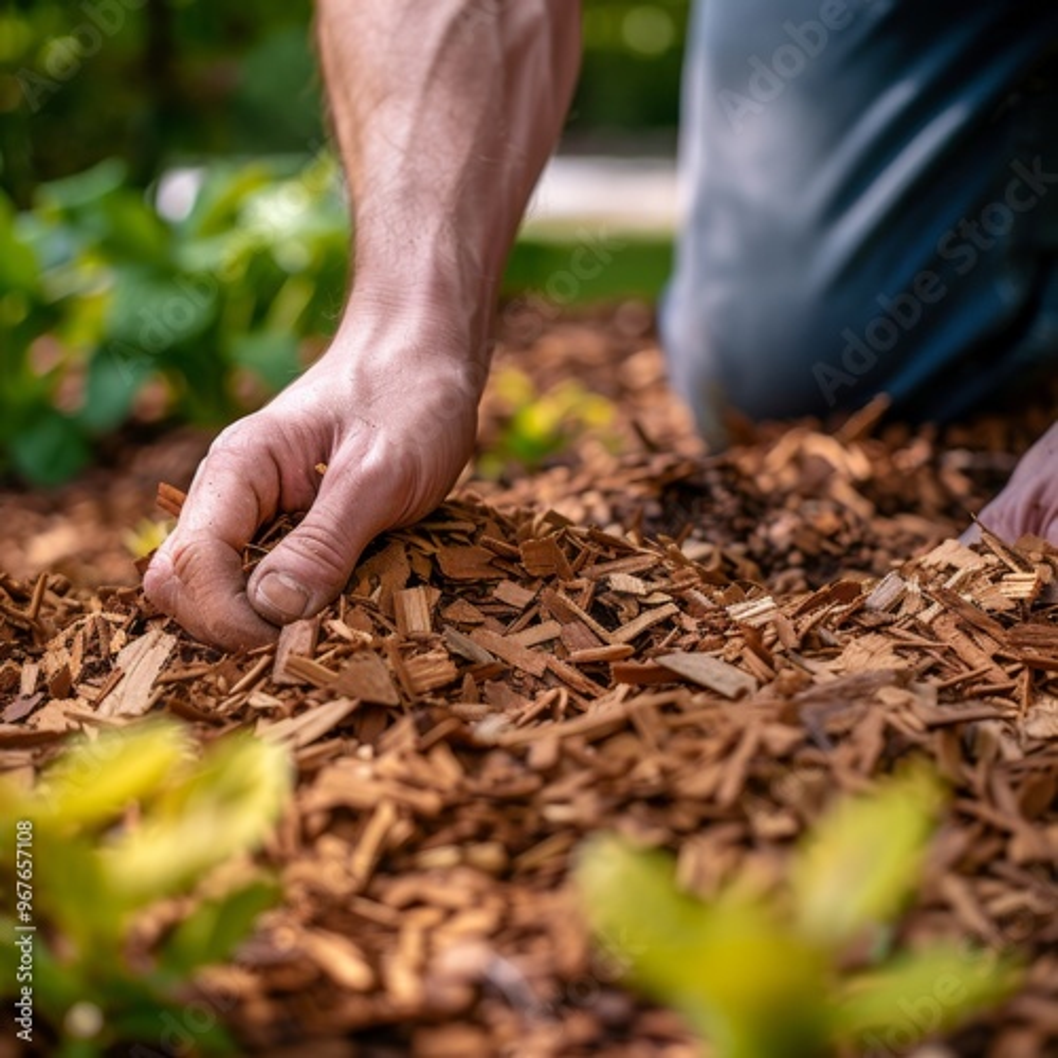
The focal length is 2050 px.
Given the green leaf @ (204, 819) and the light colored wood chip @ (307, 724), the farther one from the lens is the light colored wood chip.
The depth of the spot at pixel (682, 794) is 59.4 cm.
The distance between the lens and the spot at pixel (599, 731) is 62.9 cm.
